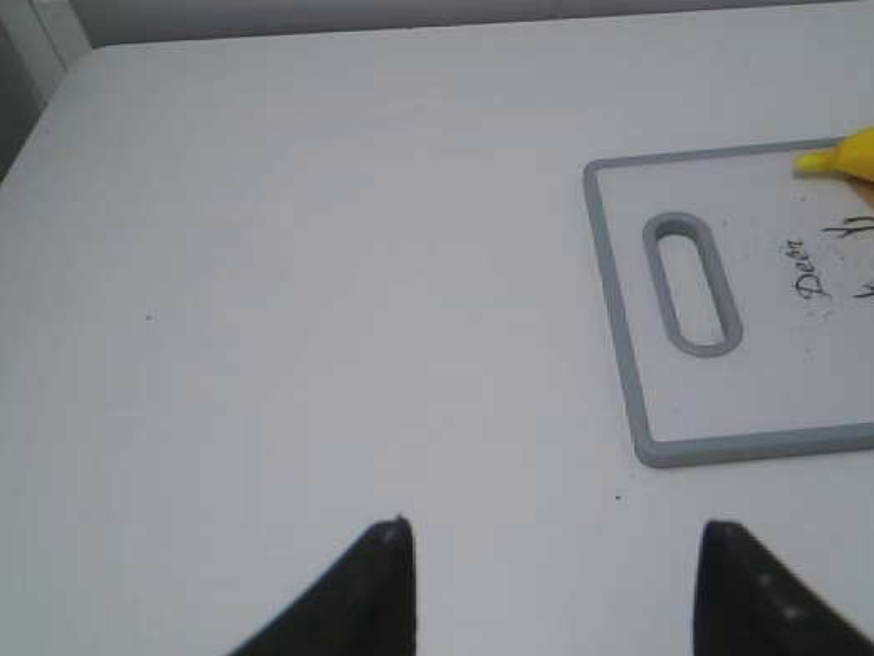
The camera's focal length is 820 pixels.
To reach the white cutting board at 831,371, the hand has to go right.
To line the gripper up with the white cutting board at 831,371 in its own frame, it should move 14.3 cm to the right and 7.6 cm down.
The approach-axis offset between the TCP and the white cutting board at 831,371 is 28.8 cm.
